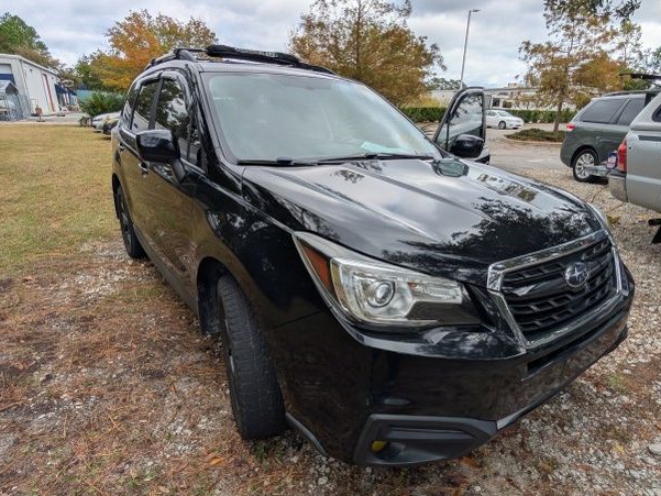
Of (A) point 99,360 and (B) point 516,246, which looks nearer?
(B) point 516,246

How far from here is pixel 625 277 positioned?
2050 mm

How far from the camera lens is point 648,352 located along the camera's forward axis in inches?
112

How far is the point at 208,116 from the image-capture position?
7.45 ft

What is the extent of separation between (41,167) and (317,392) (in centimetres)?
1149

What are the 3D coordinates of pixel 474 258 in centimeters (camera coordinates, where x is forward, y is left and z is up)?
(148, -50, -4)

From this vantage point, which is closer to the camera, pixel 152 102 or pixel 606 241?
pixel 606 241

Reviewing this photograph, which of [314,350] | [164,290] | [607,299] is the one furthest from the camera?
[164,290]

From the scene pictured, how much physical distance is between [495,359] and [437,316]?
0.75ft

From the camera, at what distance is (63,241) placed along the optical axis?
5.05 meters

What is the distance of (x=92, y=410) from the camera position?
2366mm

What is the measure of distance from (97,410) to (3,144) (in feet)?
56.9

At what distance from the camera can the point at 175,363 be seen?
9.14ft

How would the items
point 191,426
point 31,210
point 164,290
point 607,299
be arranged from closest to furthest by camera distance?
point 607,299
point 191,426
point 164,290
point 31,210

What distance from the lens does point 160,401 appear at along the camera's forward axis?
2436 mm

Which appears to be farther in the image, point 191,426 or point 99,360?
point 99,360

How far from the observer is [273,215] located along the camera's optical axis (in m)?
1.70

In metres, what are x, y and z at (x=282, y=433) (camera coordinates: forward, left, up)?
(2.10, 0.24, -0.91)

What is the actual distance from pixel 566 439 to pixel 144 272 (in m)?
3.72

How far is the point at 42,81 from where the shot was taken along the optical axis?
5015cm

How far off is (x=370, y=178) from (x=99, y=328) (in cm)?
242

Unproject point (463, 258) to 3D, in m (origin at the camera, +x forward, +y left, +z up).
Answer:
(1.48, -0.46, -0.04)

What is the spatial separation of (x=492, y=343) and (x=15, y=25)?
319 feet
